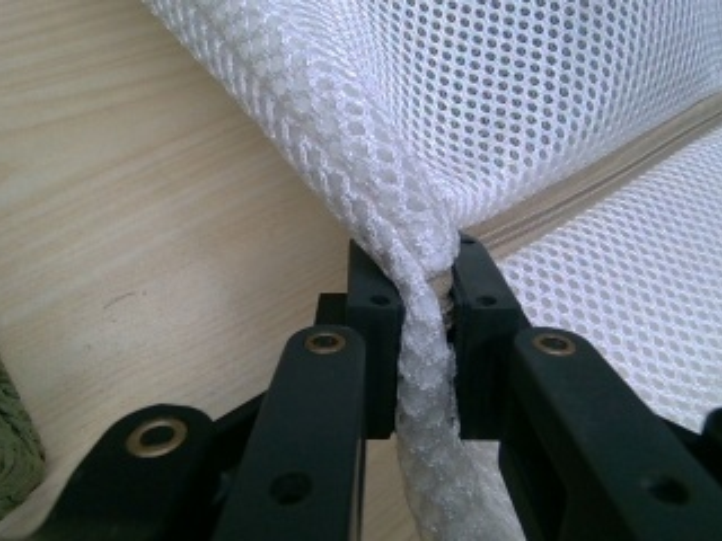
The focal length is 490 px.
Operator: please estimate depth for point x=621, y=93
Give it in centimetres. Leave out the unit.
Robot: 16.7
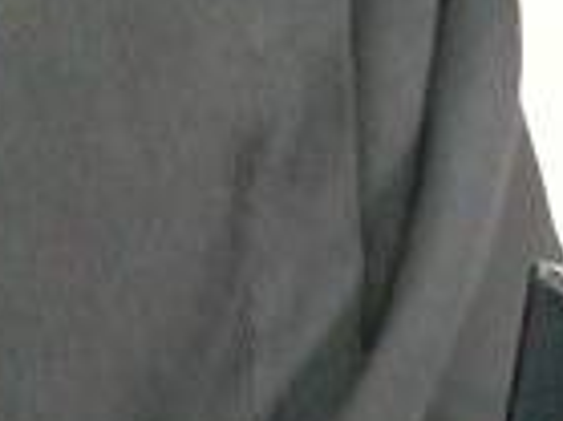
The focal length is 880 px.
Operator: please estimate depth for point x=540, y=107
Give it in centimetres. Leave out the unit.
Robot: 25.0
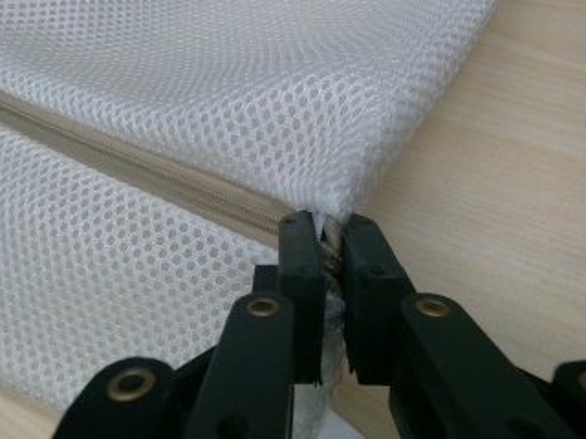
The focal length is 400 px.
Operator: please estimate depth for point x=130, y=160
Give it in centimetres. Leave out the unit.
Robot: 13.5
